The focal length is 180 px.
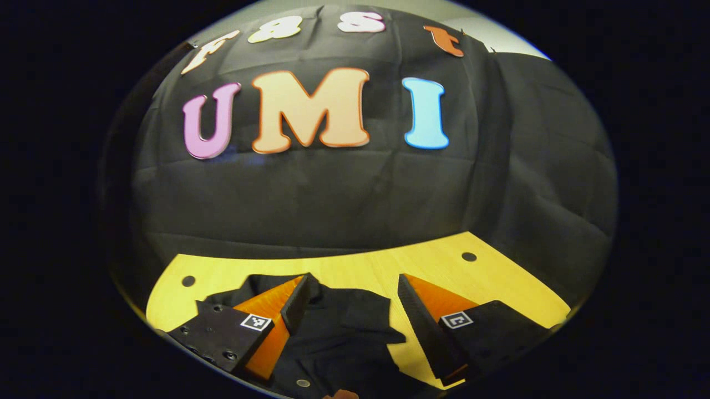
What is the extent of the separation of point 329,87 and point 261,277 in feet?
2.034

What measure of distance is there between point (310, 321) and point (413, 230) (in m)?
0.439

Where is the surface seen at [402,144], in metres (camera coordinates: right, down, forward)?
(0.138, -0.185, 0.470)

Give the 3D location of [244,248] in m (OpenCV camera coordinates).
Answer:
(-0.395, 0.192, 0.519)

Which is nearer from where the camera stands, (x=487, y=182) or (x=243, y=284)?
(x=243, y=284)

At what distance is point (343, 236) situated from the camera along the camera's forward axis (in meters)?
0.541

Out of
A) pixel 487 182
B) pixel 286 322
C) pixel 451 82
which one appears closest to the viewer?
pixel 286 322

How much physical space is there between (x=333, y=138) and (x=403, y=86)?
296 mm

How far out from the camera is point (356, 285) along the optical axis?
1.224 feet

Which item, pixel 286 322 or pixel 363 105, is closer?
pixel 286 322

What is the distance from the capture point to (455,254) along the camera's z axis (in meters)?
0.468

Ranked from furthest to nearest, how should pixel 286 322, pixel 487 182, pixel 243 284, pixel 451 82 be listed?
1. pixel 487 182
2. pixel 451 82
3. pixel 243 284
4. pixel 286 322

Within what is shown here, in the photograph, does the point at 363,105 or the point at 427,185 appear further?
the point at 427,185

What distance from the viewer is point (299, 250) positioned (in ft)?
1.781

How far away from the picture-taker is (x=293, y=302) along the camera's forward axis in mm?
95

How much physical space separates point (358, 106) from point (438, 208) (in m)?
0.436

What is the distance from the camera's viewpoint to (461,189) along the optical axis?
519 millimetres

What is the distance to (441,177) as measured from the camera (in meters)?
0.501

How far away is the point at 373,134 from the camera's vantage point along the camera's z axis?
460mm

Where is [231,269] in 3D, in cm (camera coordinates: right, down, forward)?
(-35.4, 22.0, 37.5)

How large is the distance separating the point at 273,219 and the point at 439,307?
0.523 m

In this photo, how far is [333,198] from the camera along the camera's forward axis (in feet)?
1.651

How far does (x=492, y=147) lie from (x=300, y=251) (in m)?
0.808
